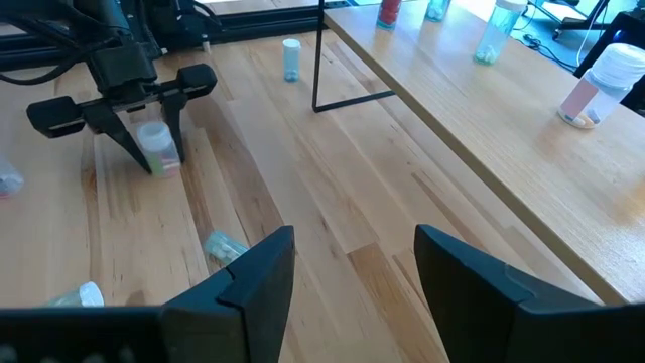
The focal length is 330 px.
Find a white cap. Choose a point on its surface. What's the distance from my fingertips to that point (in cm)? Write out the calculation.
Where the fingertips would meet: at (361, 238), depth ≈ 10.9 cm
White cap: at (153, 131), depth ≈ 35.1 cm
Forward = object depth − fingertip depth = 35.1 − 10.9 = 24.2 cm
Right of the fingertips ≈ -20.1 cm
Down from the fingertips ≈ -7.3 cm
Straight-line distance = √(forward² + right² + down²) = √(24.2² + (-20.1)² + (-7.3)²) = 32.3 cm
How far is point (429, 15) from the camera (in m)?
0.396
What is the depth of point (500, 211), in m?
0.405
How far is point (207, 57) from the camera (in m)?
0.553
